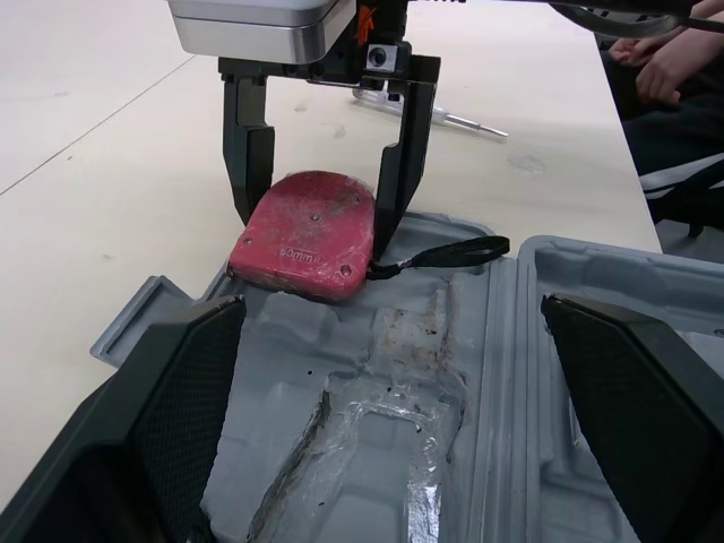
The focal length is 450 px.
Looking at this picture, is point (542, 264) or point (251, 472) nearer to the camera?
point (251, 472)

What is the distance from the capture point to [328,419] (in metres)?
0.159

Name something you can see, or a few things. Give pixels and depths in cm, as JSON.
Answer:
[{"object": "red tape measure", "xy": [304, 240], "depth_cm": 18.9}]

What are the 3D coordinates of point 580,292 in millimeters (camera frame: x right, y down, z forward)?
(103, 9, 204)

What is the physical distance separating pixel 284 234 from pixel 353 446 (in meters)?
0.090

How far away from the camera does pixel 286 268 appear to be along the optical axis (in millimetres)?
182

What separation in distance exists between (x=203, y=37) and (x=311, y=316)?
0.103 meters

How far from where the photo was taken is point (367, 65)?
16.4 cm

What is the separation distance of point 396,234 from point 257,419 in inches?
4.16

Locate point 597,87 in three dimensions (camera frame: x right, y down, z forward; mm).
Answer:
(213, -164, 390)

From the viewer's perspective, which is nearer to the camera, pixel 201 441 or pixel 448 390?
pixel 201 441

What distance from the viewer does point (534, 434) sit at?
0.473ft

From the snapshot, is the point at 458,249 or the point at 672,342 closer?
the point at 672,342

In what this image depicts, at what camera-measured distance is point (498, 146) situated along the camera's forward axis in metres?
0.316

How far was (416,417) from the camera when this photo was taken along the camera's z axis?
0.525ft

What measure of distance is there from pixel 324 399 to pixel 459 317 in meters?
0.063

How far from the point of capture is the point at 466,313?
0.181 m

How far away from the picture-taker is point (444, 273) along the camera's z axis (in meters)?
0.204
